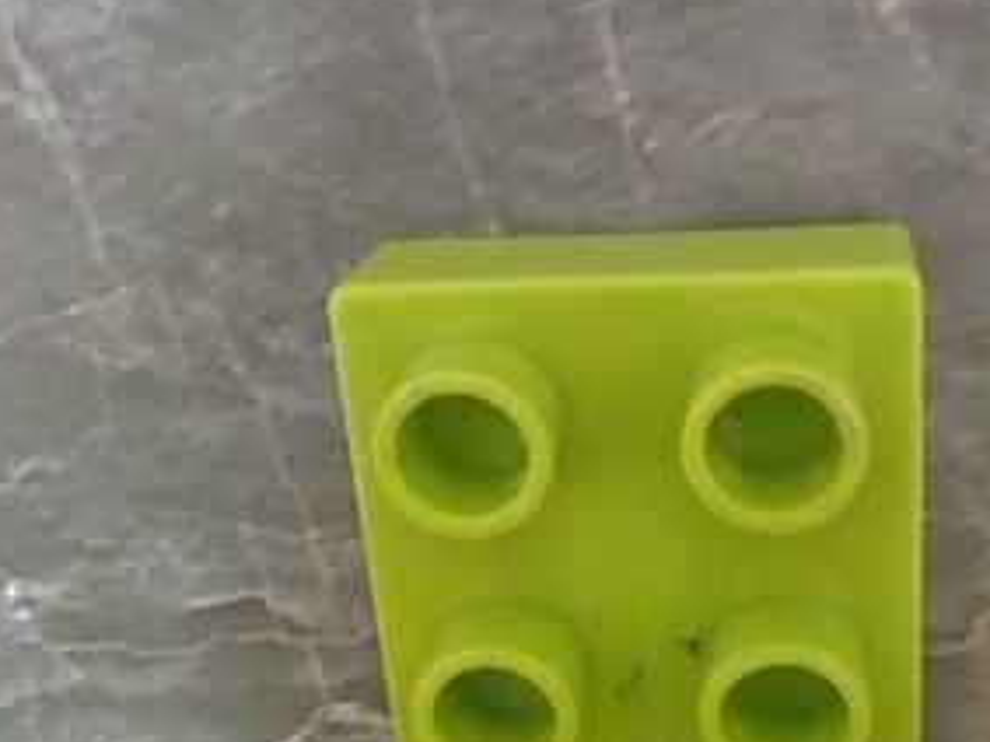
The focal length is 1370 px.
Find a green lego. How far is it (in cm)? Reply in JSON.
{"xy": [634, 449], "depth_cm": 7.4}
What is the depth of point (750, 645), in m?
0.074
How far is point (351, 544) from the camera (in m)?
0.089
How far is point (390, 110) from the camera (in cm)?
7.9
